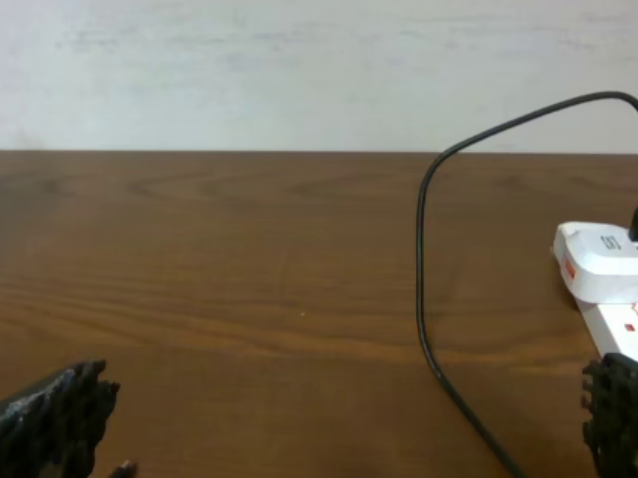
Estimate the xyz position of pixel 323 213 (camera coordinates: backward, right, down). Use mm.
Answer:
(-486, 5, -26)

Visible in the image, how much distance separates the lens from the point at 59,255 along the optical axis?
1.540ft

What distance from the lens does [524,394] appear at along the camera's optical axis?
282mm

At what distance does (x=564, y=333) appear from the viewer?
0.32 metres

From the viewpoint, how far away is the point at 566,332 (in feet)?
1.05

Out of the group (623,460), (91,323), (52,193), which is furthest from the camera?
(52,193)

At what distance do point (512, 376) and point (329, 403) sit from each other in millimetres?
112

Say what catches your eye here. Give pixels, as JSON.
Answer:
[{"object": "long thin black cable", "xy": [420, 261]}]

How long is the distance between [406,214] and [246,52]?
0.28 metres

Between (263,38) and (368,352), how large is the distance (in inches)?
15.88

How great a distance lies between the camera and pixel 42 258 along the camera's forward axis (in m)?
0.47

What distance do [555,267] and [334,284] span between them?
174mm

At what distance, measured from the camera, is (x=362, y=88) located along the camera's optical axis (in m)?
0.58

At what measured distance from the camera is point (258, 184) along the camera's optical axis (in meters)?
0.56

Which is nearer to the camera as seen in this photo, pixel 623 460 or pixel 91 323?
pixel 623 460

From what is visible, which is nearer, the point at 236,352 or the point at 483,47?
the point at 236,352

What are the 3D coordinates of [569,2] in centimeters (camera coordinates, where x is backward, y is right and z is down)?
(-49.7, 26.4, -25.0)

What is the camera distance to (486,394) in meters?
0.29
